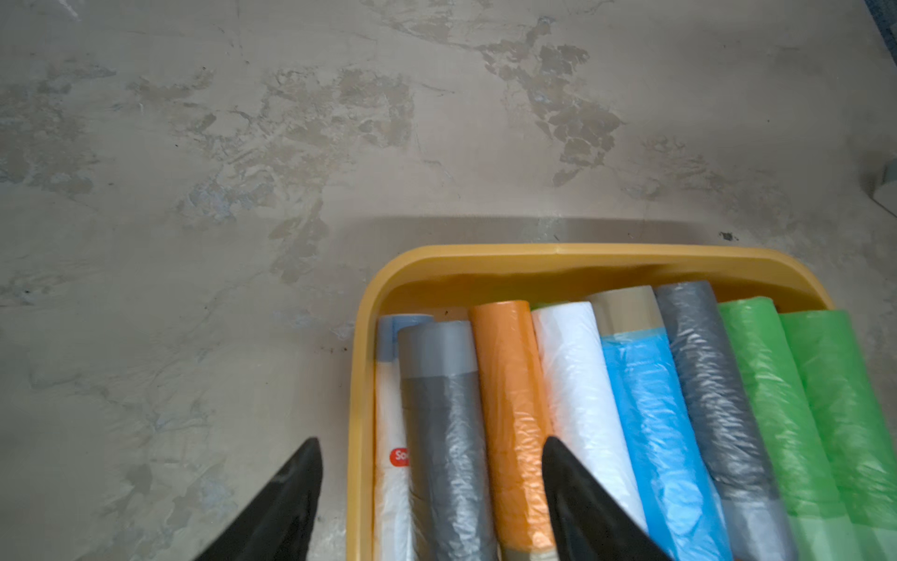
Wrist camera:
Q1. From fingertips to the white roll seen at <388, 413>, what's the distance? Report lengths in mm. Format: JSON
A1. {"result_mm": 118}

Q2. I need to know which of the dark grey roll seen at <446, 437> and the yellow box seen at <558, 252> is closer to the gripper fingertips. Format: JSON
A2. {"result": "dark grey roll"}

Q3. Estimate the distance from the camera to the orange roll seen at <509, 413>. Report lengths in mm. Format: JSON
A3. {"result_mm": 179}

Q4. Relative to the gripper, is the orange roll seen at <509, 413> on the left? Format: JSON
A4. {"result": false}

